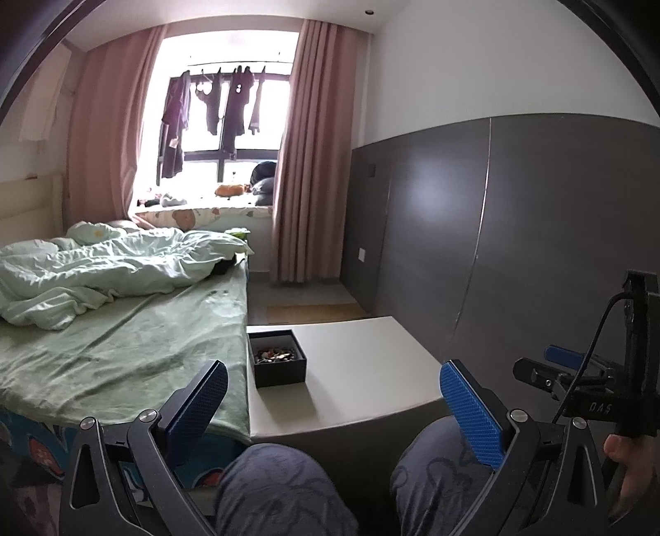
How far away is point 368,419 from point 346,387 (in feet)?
0.309

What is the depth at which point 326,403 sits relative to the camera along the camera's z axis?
1.414 feet

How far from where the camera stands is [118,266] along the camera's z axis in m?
0.691

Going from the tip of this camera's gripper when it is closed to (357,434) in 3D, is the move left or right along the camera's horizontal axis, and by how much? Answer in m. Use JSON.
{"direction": "right", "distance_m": 0.044}

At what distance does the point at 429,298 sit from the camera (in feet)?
3.641

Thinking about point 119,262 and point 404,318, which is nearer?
point 119,262

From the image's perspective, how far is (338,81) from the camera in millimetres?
1547

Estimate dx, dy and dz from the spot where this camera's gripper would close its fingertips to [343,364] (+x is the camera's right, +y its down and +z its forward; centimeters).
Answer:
(2.6, 14.0, 41.9)

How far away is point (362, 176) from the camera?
69.03 inches

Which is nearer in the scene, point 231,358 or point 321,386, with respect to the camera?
point 321,386

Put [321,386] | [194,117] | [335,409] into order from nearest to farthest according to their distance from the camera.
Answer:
[335,409] → [321,386] → [194,117]

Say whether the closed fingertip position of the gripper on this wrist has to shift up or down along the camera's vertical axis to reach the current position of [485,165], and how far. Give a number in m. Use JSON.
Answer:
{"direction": "up", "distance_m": 0.474}

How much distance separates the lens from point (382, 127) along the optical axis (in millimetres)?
1482

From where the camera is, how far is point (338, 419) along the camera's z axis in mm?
394

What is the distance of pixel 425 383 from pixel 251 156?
9.384ft

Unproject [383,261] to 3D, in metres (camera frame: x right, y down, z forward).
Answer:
(0.311, -0.152, 1.518)

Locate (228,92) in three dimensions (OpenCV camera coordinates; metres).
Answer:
(-0.993, -1.860, 1.759)

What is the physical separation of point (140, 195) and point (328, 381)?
2708 mm

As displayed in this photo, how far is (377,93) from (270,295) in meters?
1.778

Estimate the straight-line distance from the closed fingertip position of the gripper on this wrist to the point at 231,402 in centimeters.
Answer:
37.1

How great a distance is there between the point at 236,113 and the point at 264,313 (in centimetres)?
191.2

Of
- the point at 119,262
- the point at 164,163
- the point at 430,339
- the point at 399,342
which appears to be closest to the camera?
the point at 399,342

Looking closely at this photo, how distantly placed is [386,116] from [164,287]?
64.59 inches

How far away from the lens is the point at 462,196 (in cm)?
86.8

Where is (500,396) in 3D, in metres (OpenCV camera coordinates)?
(0.584, 0.383, 0.681)

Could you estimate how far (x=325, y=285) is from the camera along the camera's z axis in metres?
2.180

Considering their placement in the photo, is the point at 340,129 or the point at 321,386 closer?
the point at 321,386
